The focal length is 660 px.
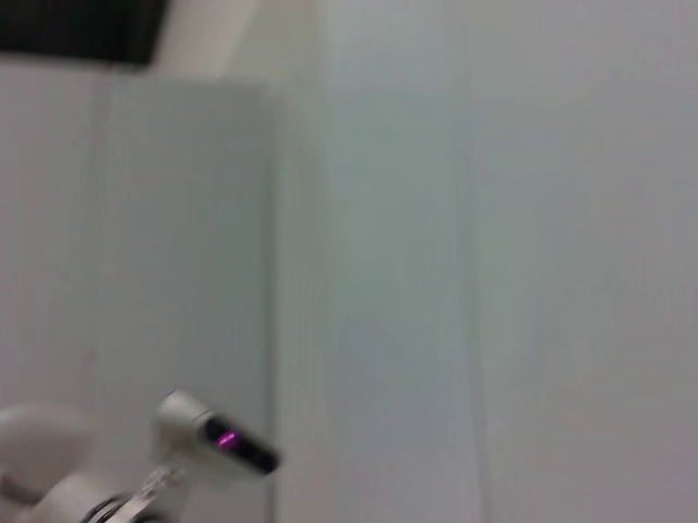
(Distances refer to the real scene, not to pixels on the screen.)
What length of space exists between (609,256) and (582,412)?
0.448 feet

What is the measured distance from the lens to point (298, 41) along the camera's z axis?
126.4cm

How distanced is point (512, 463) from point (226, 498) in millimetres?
761

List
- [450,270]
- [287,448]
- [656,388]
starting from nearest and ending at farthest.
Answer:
[656,388], [450,270], [287,448]

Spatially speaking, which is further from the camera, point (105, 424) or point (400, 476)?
point (105, 424)

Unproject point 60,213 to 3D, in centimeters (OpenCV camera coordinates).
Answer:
(-54.9, -9.5, 123.6)

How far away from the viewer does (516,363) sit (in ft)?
2.117

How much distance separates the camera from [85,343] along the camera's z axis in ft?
3.996

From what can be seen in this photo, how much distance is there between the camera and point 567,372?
0.585 meters

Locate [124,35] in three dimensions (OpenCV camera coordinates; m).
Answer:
(-0.956, -0.946, 2.753)

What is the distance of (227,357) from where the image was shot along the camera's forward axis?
1.287 meters

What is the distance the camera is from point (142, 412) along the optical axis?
48.41 inches

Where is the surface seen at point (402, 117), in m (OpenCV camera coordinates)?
(0.060, -0.188, 0.844)

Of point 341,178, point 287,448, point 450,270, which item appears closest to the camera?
point 450,270

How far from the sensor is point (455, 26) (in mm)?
747

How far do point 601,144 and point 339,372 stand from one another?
1.896 feet

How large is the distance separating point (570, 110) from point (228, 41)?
137.4 centimetres

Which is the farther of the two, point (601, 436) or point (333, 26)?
point (333, 26)

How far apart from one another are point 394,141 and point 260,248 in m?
0.544

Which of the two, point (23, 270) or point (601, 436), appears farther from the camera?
point (23, 270)

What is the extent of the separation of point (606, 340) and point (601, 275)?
2.14 inches

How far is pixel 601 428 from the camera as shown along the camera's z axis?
55.3 cm

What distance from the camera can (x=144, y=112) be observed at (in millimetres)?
1306
